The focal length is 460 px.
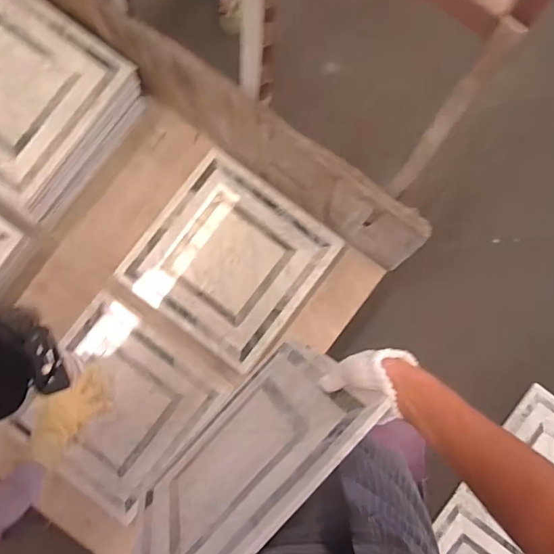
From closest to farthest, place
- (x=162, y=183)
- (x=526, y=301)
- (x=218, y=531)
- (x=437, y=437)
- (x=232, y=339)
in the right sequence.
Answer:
(x=437, y=437) → (x=218, y=531) → (x=232, y=339) → (x=162, y=183) → (x=526, y=301)

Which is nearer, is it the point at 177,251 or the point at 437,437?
the point at 437,437

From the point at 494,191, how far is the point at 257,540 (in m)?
1.675

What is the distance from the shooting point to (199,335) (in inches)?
43.99

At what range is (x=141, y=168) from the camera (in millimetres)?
1272

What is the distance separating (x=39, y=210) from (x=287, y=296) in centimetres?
61.9

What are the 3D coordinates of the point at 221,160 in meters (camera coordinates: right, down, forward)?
(-0.138, -0.277, 1.205)

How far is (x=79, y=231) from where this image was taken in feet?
3.990

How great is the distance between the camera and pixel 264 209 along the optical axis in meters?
1.179

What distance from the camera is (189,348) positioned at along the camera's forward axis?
111.2 centimetres

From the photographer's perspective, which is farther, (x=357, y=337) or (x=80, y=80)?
(x=357, y=337)

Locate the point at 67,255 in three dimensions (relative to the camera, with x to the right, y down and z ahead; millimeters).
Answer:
(-536, -47, 1209)

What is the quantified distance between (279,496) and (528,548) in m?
0.233

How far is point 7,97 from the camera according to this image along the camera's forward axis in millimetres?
1100

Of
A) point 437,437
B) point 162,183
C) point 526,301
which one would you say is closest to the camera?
point 437,437

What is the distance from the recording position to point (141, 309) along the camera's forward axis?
3.705ft

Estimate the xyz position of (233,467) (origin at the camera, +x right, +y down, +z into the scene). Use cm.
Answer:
(-5.9, 25.5, 59.1)

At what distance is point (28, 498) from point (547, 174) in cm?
213.9

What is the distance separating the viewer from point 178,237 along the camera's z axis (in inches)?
45.79

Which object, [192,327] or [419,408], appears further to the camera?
[192,327]

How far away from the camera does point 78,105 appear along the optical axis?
43.76 inches

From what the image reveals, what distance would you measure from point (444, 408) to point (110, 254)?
3.490 ft

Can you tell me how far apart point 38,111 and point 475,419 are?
1.125 metres
